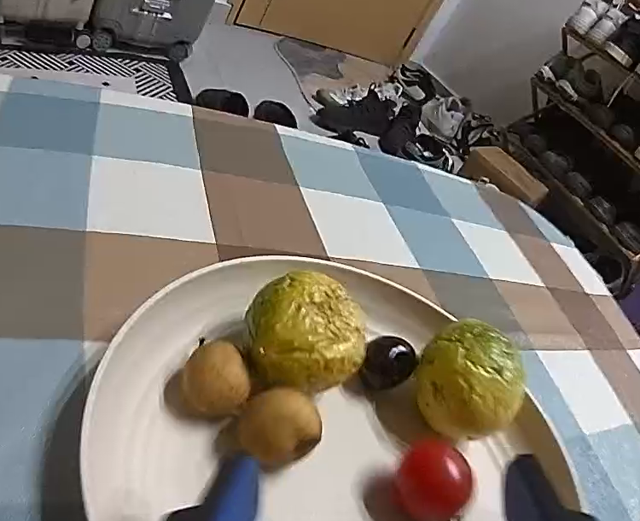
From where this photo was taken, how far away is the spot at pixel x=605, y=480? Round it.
27 cm.
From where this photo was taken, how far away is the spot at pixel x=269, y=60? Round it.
201 cm.
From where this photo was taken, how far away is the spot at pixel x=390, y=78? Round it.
237 cm.
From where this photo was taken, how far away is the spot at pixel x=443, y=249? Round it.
37 cm.
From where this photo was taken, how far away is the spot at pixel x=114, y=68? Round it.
147 cm.
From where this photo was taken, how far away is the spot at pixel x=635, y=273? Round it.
148 cm.
